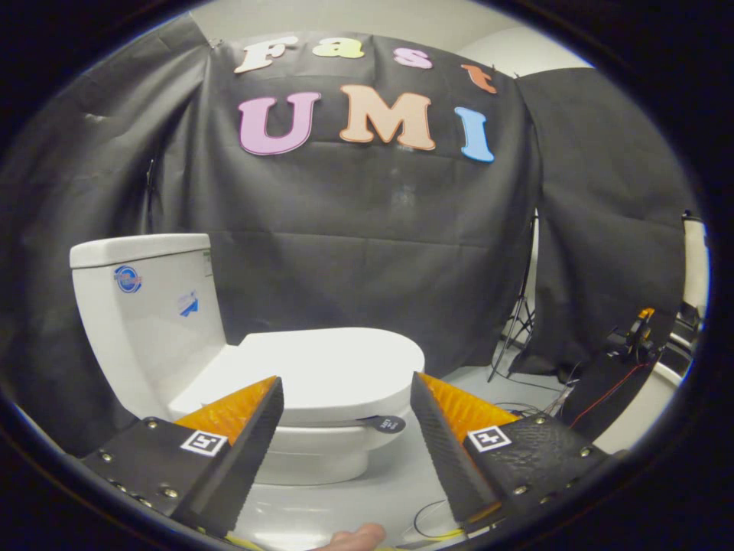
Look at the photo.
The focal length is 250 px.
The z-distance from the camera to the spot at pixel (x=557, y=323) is 955 mm.
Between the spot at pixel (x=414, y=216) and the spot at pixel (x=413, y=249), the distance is 128 mm.
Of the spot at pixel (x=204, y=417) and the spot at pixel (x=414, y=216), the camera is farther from the spot at pixel (x=414, y=216).
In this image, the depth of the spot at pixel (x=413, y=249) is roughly 833 mm.
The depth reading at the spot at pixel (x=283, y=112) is 697 mm.
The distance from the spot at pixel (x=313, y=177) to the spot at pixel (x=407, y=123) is 421 mm.
